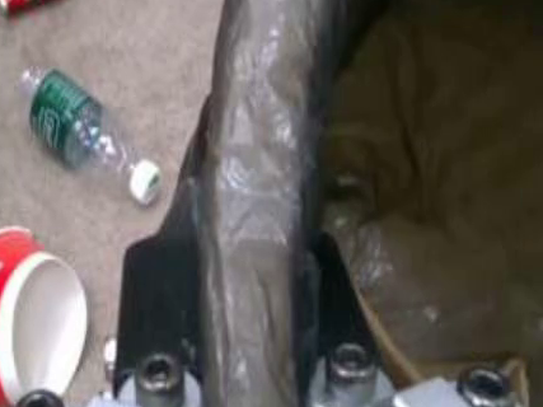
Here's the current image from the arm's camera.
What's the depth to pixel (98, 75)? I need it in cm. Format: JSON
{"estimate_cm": 75.4}
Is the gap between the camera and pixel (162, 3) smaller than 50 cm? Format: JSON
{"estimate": false}
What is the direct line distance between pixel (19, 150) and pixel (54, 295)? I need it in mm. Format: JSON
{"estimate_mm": 230}
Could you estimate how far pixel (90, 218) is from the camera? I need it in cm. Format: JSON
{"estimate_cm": 62.1}
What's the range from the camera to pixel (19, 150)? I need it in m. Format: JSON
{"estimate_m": 0.669}
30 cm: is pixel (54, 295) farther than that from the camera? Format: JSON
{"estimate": true}
